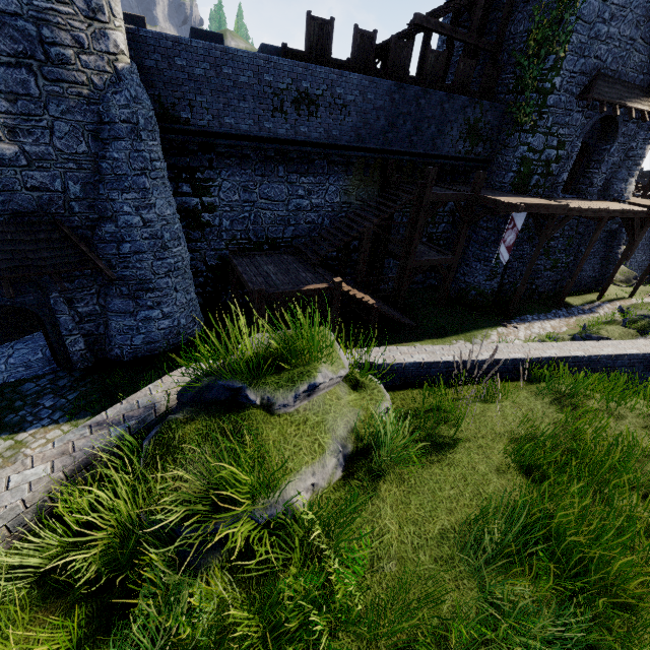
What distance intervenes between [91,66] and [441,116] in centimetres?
1425

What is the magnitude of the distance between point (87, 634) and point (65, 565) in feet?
2.16

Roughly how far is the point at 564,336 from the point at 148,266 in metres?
16.8

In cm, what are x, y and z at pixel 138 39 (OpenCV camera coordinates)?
(-577, -886, 1007)

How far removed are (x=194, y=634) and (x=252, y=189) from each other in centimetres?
1455

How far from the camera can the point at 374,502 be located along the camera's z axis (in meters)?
3.44

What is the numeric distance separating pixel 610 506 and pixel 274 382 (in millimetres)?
3901

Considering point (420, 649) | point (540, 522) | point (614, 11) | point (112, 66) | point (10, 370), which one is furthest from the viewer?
point (614, 11)

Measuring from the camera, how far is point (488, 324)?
16906 mm

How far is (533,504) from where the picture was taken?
3.35 m

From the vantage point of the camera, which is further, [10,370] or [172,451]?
[10,370]

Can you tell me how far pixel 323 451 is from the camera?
3.57m

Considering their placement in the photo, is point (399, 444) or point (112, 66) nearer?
point (399, 444)

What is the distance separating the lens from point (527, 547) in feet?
10.2

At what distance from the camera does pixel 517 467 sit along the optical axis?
4.16m

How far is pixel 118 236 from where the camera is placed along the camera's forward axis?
34.6 ft

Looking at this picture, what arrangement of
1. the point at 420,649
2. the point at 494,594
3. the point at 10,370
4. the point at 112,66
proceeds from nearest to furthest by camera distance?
the point at 420,649, the point at 494,594, the point at 112,66, the point at 10,370

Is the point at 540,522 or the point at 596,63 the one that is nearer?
the point at 540,522

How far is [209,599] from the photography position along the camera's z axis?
2641 millimetres

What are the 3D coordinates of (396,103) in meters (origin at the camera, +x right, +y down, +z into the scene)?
(3.21, -9.94, 14.56)

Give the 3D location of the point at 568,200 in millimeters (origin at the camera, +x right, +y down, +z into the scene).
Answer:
(13495, -6903, 18031)

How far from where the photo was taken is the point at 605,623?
272 centimetres

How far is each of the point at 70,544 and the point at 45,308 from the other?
414 inches
